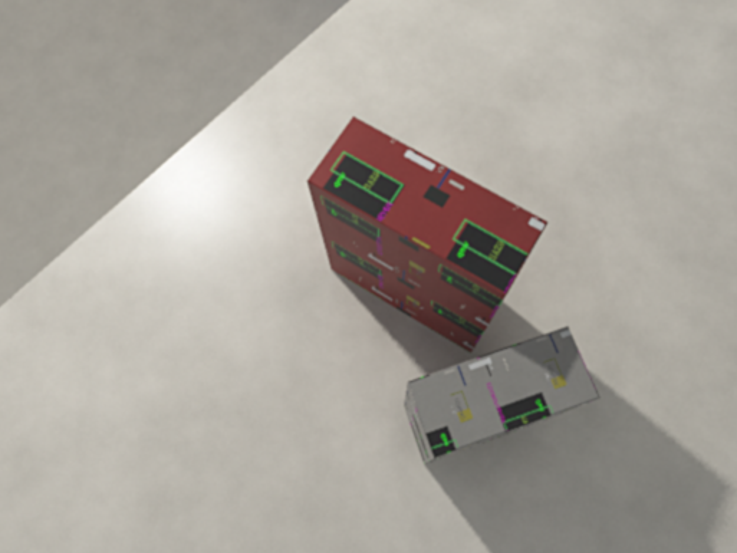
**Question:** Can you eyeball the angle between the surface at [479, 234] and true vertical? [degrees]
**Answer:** 90 deg

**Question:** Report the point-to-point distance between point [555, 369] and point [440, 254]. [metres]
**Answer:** 0.09 meters

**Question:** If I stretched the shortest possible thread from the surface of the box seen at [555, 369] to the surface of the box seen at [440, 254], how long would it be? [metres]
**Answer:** 0.02 meters

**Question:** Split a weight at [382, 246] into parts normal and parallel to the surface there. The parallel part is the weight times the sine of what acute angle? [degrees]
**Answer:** 90 deg

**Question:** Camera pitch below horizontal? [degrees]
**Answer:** 73 deg

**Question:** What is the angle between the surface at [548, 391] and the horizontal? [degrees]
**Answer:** 0 deg

